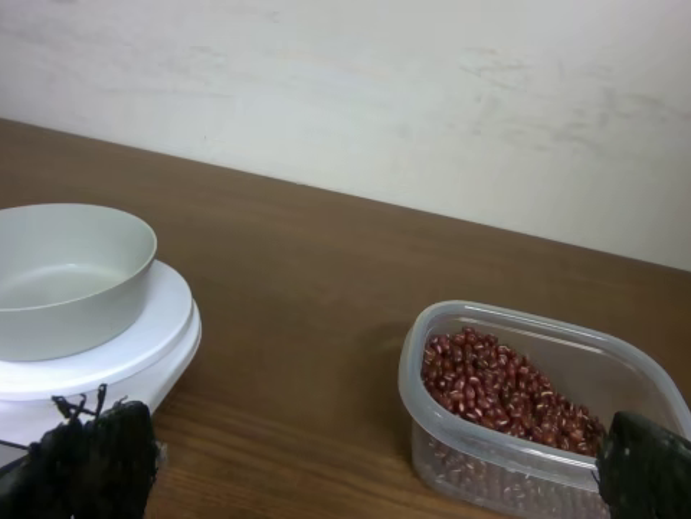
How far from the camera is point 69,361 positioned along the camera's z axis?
27.6 centimetres

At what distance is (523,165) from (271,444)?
1.490ft

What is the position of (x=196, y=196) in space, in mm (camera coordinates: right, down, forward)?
(-179, -76, 582)

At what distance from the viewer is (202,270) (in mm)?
438

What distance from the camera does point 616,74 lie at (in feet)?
1.628

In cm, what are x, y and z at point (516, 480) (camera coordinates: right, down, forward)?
(9.0, 11.6, 23.7)

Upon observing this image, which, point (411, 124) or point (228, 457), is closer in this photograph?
point (228, 457)

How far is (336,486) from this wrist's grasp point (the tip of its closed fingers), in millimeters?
201

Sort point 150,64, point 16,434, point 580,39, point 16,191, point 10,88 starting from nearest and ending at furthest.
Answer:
point 16,434, point 580,39, point 16,191, point 150,64, point 10,88

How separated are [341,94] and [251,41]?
0.129 metres

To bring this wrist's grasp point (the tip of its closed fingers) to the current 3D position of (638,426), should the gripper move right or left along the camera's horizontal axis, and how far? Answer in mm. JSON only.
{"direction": "right", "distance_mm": 44}

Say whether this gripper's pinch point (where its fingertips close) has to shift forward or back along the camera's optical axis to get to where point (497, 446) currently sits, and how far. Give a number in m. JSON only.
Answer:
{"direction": "forward", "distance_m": 0.126}

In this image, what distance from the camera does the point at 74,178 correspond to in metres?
0.589

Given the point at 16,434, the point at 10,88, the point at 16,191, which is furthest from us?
the point at 10,88

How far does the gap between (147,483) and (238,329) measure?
11.03 inches

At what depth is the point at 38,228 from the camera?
0.331 metres

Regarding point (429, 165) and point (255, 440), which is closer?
point (255, 440)

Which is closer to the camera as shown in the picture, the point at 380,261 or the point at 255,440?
the point at 255,440

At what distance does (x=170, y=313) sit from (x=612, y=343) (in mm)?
292

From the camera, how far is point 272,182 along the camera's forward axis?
2.131 feet

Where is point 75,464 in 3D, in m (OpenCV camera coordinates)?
(-0.041, 0.031, 0.075)

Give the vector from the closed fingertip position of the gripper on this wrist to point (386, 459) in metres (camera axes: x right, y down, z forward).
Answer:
(0.018, 0.089, 0.195)

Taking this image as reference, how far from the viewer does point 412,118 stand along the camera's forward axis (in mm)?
583

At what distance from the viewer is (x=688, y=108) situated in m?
0.490

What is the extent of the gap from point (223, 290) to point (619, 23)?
1.610 ft

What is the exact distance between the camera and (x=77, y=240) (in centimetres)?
34.2

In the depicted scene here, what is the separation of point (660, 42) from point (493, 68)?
6.93 inches
